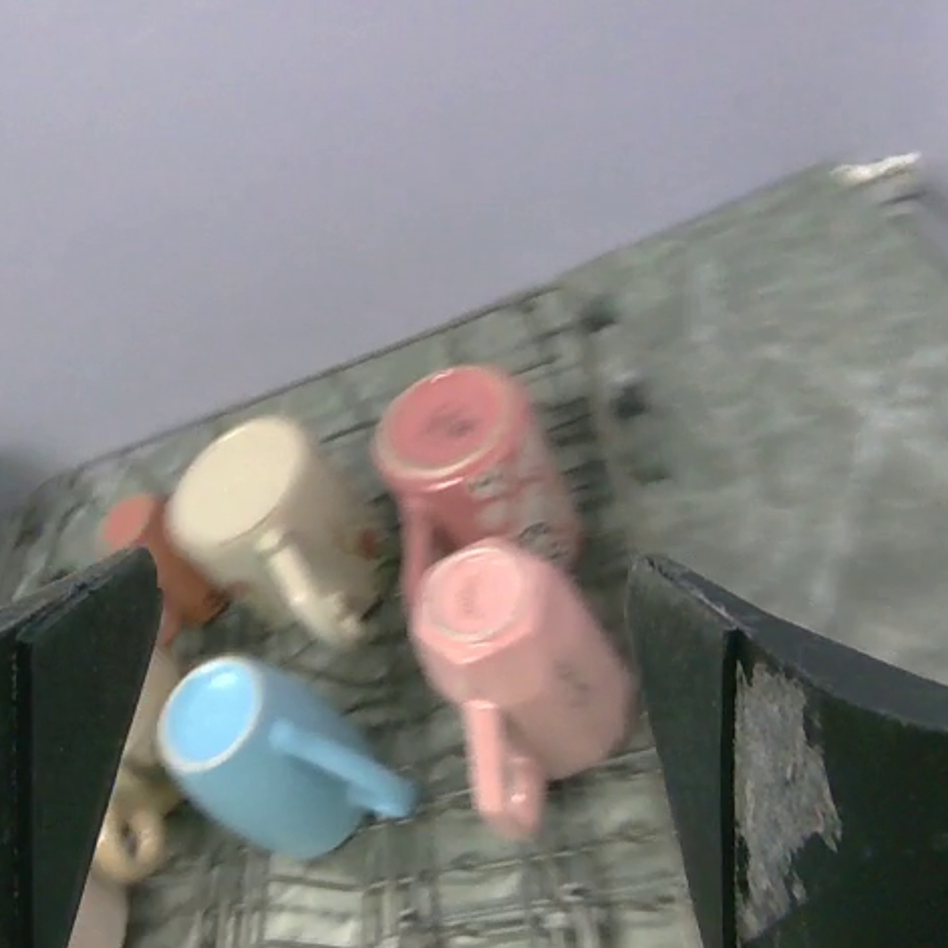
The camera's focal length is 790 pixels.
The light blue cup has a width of 7.5 centimetres.
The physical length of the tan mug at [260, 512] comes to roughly 14.4 centimetres.
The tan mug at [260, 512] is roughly 10.1 centimetres across.
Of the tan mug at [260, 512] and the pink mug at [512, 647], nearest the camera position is the pink mug.
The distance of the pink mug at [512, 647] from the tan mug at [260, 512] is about 18.2 centimetres.
